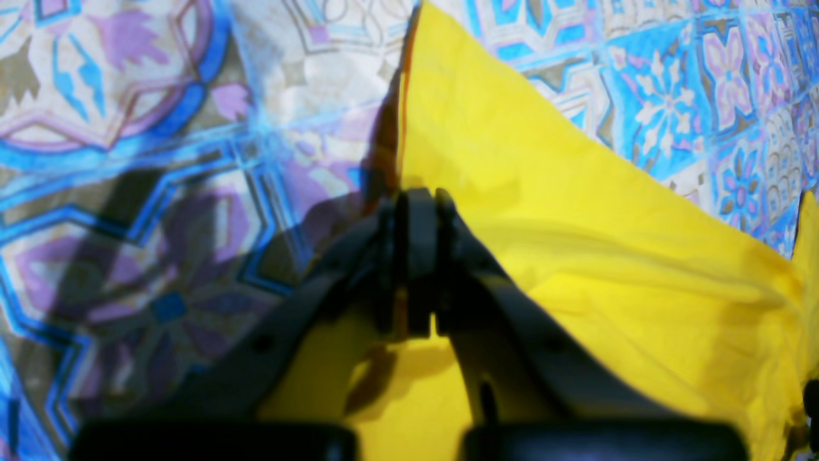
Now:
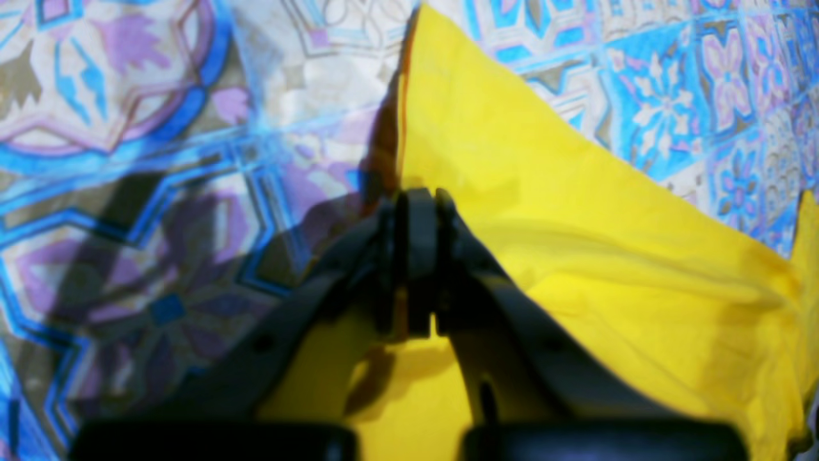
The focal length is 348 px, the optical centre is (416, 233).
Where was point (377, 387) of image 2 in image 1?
[378, 386]
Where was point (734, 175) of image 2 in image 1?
[736, 175]
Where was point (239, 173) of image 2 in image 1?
[240, 170]
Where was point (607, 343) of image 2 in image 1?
[609, 342]
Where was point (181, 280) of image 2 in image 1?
[182, 278]
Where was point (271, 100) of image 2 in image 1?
[271, 96]
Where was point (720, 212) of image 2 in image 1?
[722, 212]
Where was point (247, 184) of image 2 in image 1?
[248, 182]
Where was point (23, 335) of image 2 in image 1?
[23, 334]
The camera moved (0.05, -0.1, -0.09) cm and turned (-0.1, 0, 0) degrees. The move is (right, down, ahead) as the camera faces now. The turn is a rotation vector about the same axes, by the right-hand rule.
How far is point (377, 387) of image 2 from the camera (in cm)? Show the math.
Match in image 1: (378, 386)
Lens distortion: small
Corrected for the turn = (378, 386) rotated by (0.1, 0, 0) degrees = (378, 385)
Shift in y = 385 − 387 = -2 px, too small to triangulate
Estimated depth ≈ 13.0 cm
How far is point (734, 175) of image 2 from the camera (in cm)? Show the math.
Match in image 1: (736, 175)
Lens distortion: small
Corrected for the turn = (736, 175) rotated by (0.1, 0, 0) degrees = (736, 174)
Shift in x = 736 − 734 = 2 px, too small to triangulate
Estimated depth ≈ 25.2 cm
